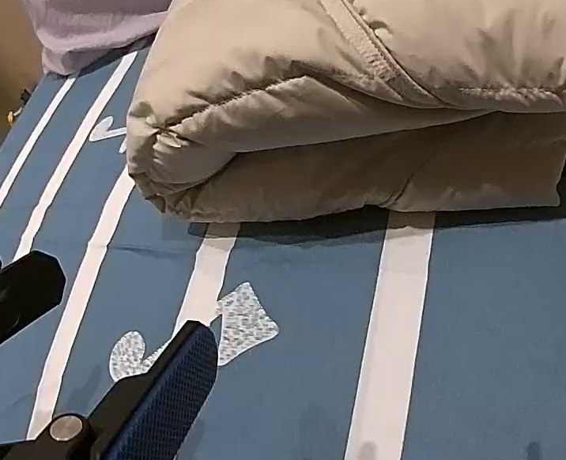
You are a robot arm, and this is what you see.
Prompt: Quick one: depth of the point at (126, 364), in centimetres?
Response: 31.9 cm from the camera.

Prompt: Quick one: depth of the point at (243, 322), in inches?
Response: Roughly 11.5 in from the viewpoint.

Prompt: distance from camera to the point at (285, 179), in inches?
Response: It's 10.9 in away.

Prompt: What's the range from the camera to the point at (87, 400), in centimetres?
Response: Maybe 32.0 cm.

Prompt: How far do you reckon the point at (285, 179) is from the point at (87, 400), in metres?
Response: They're about 0.219 m apart.

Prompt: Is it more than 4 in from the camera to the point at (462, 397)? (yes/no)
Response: Yes.

